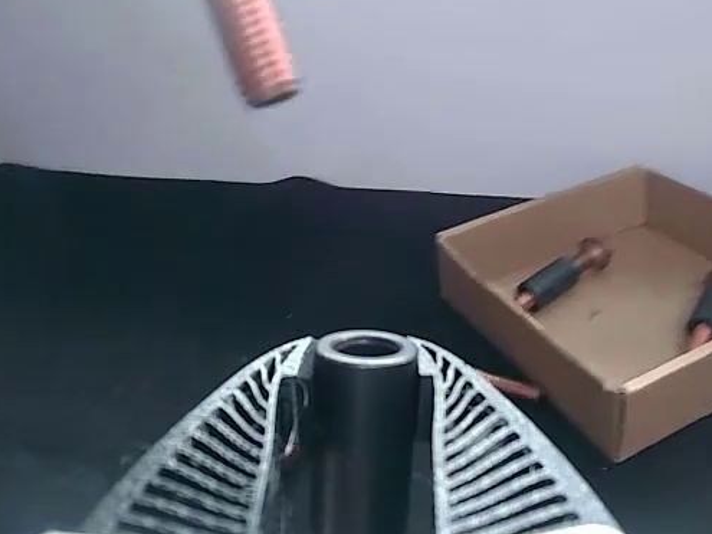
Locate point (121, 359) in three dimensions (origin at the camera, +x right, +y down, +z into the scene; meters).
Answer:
(-0.133, 0.052, 0.380)

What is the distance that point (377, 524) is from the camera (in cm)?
12.3

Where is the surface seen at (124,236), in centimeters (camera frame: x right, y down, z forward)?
(-18.1, -2.4, 51.8)

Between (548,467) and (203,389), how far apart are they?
0.275m

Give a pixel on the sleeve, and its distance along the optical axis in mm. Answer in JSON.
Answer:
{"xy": [363, 433], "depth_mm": 119}

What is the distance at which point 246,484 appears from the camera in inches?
3.69

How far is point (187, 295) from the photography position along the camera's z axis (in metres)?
0.429

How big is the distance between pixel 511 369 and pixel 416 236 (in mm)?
151

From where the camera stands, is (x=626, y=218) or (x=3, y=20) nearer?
(x=626, y=218)

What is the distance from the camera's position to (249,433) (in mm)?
103

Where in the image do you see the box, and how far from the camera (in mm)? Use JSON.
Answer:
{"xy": [642, 304], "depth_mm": 345}

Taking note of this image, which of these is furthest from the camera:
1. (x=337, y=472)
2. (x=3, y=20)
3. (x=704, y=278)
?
(x=3, y=20)

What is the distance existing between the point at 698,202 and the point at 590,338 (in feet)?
0.376

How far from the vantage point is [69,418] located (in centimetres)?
34.4

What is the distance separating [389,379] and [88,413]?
27.3 centimetres

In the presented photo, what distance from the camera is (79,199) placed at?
601 mm

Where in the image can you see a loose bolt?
[501, 383]

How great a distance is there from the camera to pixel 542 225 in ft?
1.279

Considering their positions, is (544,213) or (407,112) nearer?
(544,213)

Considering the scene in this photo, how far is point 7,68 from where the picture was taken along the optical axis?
2.048 feet
